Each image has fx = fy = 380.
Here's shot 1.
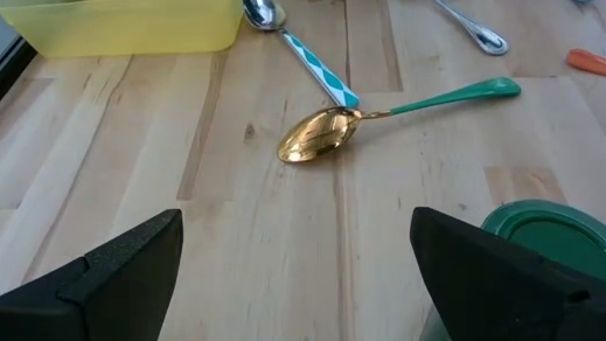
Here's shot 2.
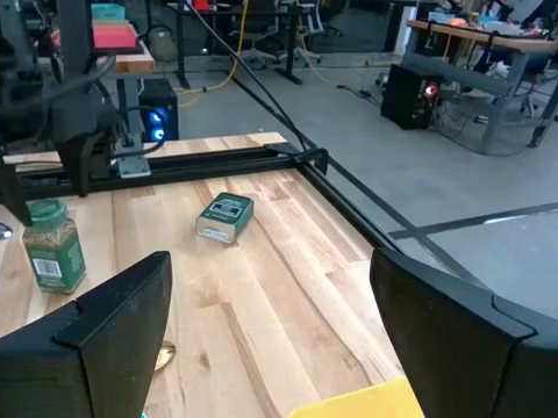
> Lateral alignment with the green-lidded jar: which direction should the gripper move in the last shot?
left
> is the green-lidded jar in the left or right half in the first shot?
right
